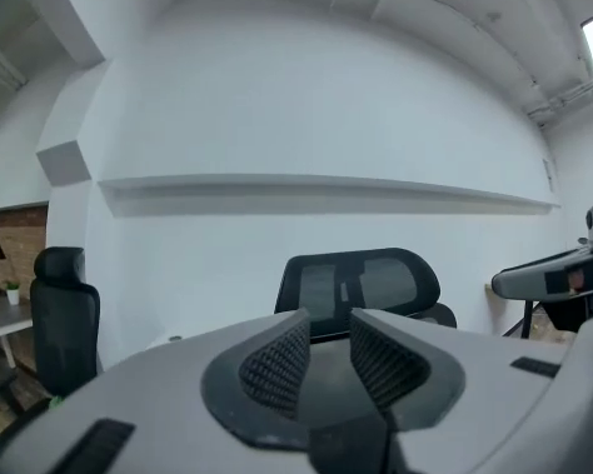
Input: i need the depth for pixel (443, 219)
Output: Roughly 40.0 in
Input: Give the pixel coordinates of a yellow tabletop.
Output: Yellow tabletop not visible
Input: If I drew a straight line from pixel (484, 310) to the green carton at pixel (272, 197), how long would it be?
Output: Not visible
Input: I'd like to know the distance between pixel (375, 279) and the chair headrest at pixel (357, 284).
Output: Roughly 1.8 in
